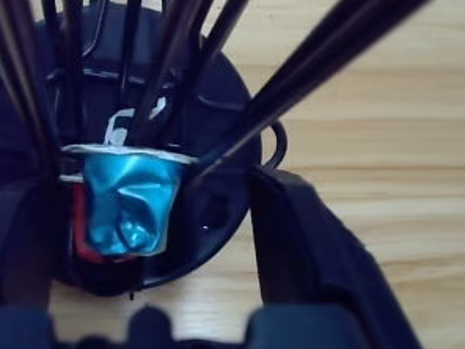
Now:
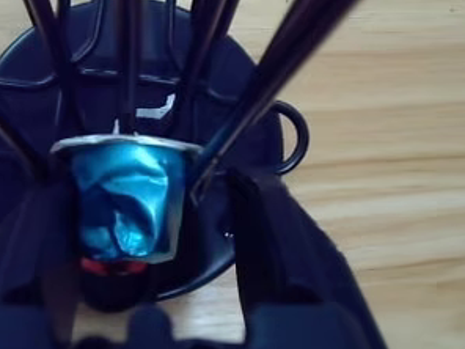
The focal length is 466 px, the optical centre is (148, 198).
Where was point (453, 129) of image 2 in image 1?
[417, 143]
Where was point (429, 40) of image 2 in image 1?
[399, 59]
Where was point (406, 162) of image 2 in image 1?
[372, 171]
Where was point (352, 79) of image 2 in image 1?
[327, 91]
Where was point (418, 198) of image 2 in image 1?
[382, 205]
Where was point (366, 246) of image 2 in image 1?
hidden
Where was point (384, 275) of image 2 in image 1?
hidden
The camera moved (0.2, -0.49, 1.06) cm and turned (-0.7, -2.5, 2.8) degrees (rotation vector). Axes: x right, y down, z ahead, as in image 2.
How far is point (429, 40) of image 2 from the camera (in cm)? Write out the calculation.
Same point in image 1: (399, 59)
Lens distortion: small
With the camera's turn undone = (399, 59) rotated by (0.7, 2.5, -2.8) degrees = (419, 36)
Shift in x = 419 - 429 = -10 px
Pixels from centre = 419 - 148 = 271 px
Depth = (focal length · move right - pixels from centre · move ahead) / shift = (466 · 0.2 - 271 · 1.06) / (-10) = (93.2 - 287.26) / (-10) = -194.06 / (-10) = 19.4 cm
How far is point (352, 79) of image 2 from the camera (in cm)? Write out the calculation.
Same point in image 1: (327, 91)
Lens distortion: small
With the camera's turn undone = (327, 91) rotated by (0.7, 2.5, -2.8) degrees = (346, 74)
Shift in x = 346 - 352 = -6 px, too small to triangulate
Estimated depth ≈ 18.6 cm
